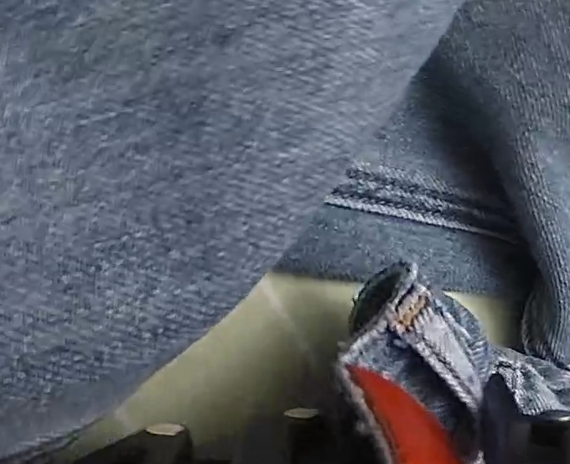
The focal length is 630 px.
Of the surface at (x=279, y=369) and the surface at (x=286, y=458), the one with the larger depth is the surface at (x=279, y=369).
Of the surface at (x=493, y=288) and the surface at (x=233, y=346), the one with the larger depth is the surface at (x=493, y=288).
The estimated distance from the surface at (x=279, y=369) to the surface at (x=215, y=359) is 17 mm.
